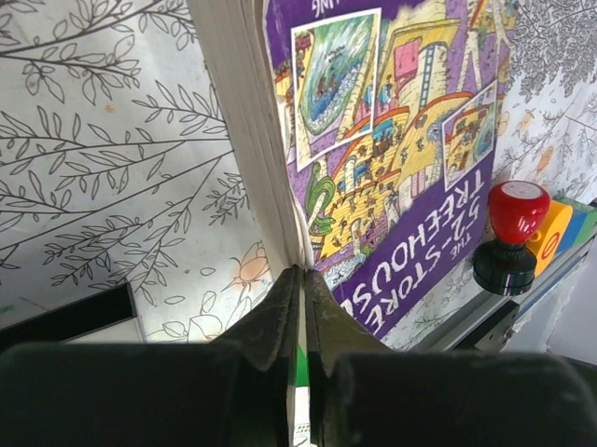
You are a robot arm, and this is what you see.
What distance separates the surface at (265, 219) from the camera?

Looks like 0.142 m.

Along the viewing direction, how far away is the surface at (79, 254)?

Estimated at 0.119 m.

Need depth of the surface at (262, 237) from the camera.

I'd estimate 0.154 m.

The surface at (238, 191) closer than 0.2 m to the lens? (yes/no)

Yes

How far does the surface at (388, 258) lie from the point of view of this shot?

Estimated at 0.179 m.

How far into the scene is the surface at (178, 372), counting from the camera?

About 0.033 m.

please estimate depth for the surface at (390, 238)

0.174 m, roughly.

